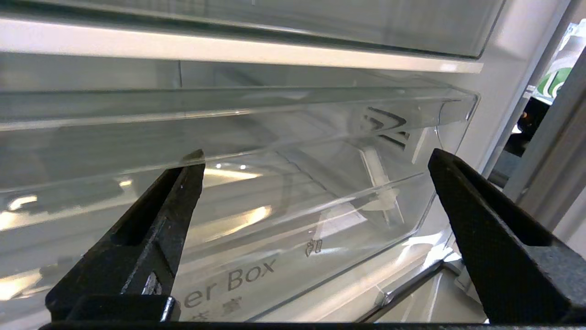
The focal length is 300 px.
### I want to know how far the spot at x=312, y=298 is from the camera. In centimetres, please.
~21.8 centimetres

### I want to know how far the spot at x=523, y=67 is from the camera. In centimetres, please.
~22.5 centimetres

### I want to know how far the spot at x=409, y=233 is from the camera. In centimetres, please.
~28.0 centimetres

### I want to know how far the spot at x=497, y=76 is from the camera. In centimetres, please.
~22.1 centimetres

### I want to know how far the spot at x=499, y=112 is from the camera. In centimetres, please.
~24.4 centimetres

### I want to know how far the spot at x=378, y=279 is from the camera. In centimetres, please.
~26.1 centimetres

